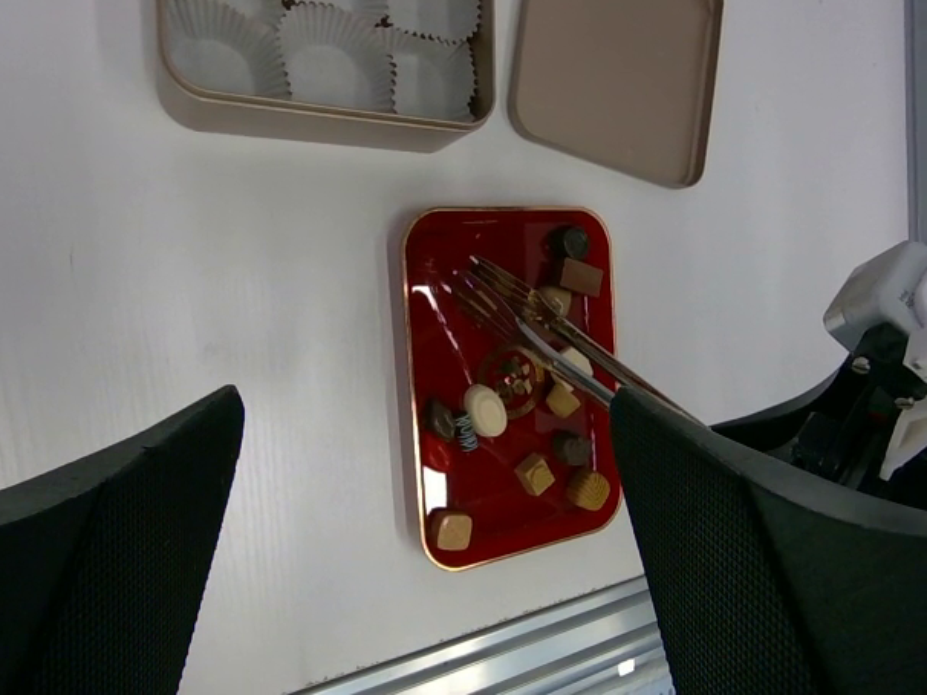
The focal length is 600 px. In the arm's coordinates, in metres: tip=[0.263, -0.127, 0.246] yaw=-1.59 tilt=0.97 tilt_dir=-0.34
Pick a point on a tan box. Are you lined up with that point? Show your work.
Tan box: at (201, 109)
Spot straight below the gripper: (266, 369)
Gap right in the picture ≈ -0.041 m
Gap up in the picture ≈ 0.136 m
Picture right, in the arm's axes = (cos(yaw), sin(yaw)) = (cos(-1.59), sin(-1.59)) = (-0.019, -1.000)
Picture up, in the arm's axes = (-sin(yaw), cos(yaw)) = (1.000, -0.019)
Move = gap right * picture right + gap up * picture up = -0.041 * (-0.019, -1.000) + 0.136 * (1.000, -0.019) = (0.137, 0.038) m
Goal = tip + move = (0.263, -0.127) + (0.137, 0.038) = (0.400, -0.089) m
Length of the move = sqrt(0.137^2 + 0.038^2) = 0.142 m
Lined up (within 0.02 m)? 0.142 >= 0.02, so no
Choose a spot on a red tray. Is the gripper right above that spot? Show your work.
Red tray: at (514, 522)
Spot straight below the gripper: (266, 369)
Gap right in the picture ≈ 0.176 m
Gap up in the picture ≈ -0.113 m
Picture right, in the arm's axes = (cos(yaw), sin(yaw)) = (cos(-1.59), sin(-1.59)) = (-0.019, -1.000)
Picture up, in the arm's axes = (-sin(yaw), cos(yaw)) = (1.000, -0.019)
Move = gap right * picture right + gap up * picture up = 0.176 * (-0.019, -1.000) + (-0.113) * (1.000, -0.019) = (-0.116, -0.174) m
Goal = tip + move = (0.263, -0.127) + (-0.116, -0.174) = (0.147, -0.301) m
Length of the move = sqrt((-0.116)^2 + (-0.174)^2) = 0.209 m
Lined up (within 0.02 m)? 0.209 >= 0.02, so no
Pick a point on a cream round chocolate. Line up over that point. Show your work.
Cream round chocolate: at (484, 404)
Spot straight below the gripper: (266, 369)
Gap right in the picture ≈ 0.143 m
Gap up in the picture ≈ -0.025 m
Picture right, in the arm's axes = (cos(yaw), sin(yaw)) = (cos(-1.59), sin(-1.59)) = (-0.019, -1.000)
Picture up, in the arm's axes = (-sin(yaw), cos(yaw)) = (1.000, -0.019)
Move = gap right * picture right + gap up * picture up = 0.143 * (-0.019, -1.000) + (-0.025) * (1.000, -0.019) = (-0.028, -0.143) m
Goal = tip + move = (0.263, -0.127) + (-0.028, -0.143) = (0.235, -0.270) m
Length of the move = sqrt((-0.028)^2 + (-0.143)^2) = 0.146 m
Lined up to begin with (within 0.02 m)? 0.146 >= 0.02, so no
